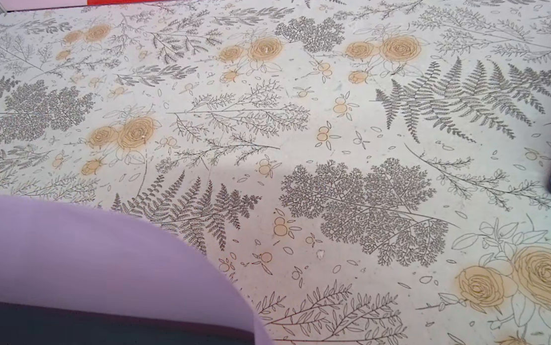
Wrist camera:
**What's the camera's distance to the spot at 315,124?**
Approximately 32.7 cm.

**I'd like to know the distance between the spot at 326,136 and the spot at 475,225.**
Approximately 13.7 cm.

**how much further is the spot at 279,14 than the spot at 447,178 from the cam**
Approximately 16.5 cm.

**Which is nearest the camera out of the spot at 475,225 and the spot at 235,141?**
The spot at 475,225.

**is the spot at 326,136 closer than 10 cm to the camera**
No.

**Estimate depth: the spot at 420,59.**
Approximately 35.6 cm.

